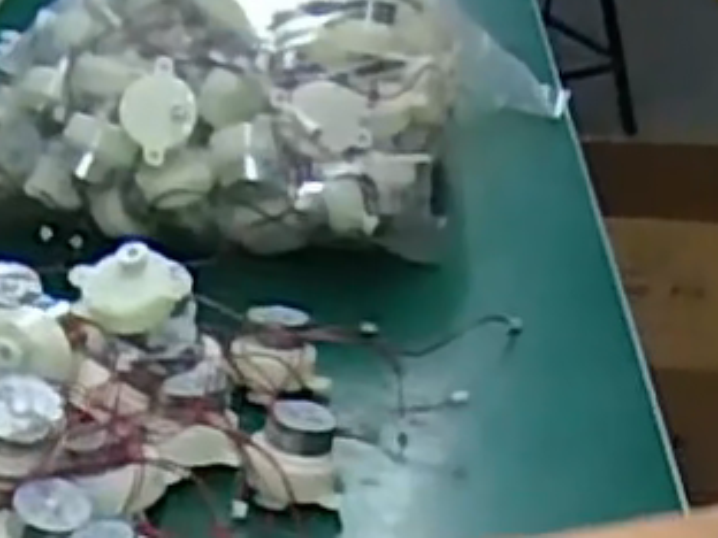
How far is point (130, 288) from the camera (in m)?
0.508
